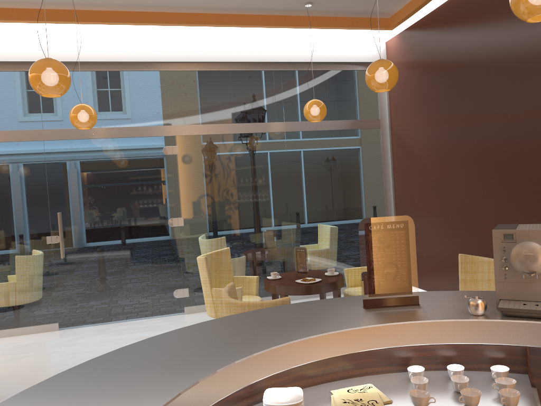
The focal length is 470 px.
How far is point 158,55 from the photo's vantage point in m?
6.36

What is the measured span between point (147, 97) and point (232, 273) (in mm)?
2733

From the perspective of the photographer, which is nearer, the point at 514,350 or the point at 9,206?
the point at 514,350

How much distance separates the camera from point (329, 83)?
707cm

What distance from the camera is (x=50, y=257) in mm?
6142

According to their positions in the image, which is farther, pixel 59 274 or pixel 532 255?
pixel 59 274

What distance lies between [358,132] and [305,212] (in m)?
1.49

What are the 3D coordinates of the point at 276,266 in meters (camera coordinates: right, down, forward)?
(0.08, 0.94, 6.90)

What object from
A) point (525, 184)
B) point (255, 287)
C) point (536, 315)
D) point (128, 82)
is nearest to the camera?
point (536, 315)

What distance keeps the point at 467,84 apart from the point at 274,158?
9.03 ft

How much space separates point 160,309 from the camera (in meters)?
6.50

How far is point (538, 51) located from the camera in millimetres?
4248

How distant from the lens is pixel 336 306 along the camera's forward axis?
2224mm

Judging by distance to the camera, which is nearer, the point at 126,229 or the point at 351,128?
the point at 126,229

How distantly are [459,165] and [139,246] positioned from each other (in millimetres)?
4276

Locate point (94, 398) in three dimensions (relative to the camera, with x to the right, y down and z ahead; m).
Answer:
(-0.51, 0.57, 1.37)

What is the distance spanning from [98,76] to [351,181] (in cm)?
390

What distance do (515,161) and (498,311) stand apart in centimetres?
329

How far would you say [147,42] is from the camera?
6.32m

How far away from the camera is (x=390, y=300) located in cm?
216

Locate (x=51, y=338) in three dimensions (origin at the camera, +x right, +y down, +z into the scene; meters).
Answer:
(-2.74, 1.69, 5.86)

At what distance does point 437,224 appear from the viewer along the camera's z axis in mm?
6201

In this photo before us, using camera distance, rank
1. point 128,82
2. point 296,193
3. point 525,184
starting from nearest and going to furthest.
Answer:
point 525,184 < point 128,82 < point 296,193
